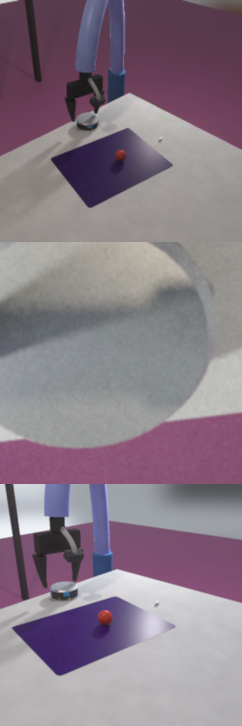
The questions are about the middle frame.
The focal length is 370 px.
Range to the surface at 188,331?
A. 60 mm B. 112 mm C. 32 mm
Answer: B
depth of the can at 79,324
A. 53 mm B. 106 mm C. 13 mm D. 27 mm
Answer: B
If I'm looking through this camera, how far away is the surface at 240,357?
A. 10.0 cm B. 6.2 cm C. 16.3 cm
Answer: C
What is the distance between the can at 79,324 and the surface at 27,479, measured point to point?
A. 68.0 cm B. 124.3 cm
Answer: B
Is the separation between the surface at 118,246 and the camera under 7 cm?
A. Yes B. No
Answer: B
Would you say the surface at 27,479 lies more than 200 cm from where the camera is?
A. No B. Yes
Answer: A
